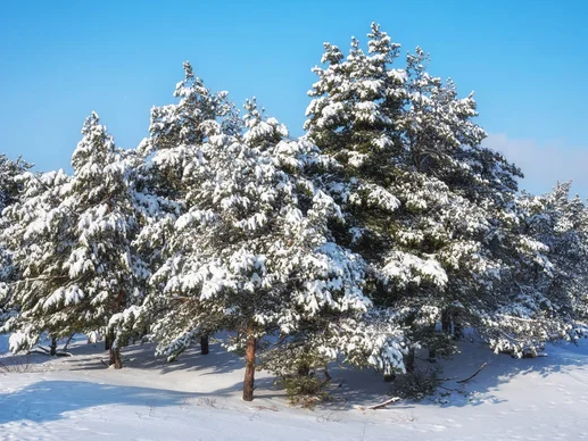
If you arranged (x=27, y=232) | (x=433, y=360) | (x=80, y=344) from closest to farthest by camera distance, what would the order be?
(x=27, y=232)
(x=433, y=360)
(x=80, y=344)

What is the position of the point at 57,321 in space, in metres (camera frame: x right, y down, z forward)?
(-8.83, 3.76, 17.37)

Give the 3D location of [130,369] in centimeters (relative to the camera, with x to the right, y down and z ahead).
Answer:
(-692, 632, 1967)

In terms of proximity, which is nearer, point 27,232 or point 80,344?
point 27,232

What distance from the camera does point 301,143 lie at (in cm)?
1486

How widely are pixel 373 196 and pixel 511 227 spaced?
20.5ft

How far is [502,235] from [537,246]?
1.28 m

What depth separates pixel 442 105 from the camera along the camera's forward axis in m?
19.5

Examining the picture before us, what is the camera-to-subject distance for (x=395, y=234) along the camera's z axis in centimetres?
1678

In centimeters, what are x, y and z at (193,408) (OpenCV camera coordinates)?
(-270, 507, 1253)

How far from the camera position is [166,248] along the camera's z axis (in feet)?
51.7

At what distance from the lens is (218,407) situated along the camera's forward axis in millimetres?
13191

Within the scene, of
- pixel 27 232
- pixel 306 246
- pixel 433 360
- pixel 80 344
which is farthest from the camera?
pixel 80 344

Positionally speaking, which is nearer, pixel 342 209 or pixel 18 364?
pixel 342 209

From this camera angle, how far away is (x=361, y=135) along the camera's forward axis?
17309mm

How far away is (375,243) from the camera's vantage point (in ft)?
58.6

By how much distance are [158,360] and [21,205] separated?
30.2 feet

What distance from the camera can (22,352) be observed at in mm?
26600

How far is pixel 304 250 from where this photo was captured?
1270 cm

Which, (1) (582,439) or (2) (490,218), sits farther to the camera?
(2) (490,218)

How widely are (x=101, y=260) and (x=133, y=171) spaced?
147 inches

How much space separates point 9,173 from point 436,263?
3780 centimetres

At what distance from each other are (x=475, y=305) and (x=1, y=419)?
50.3ft
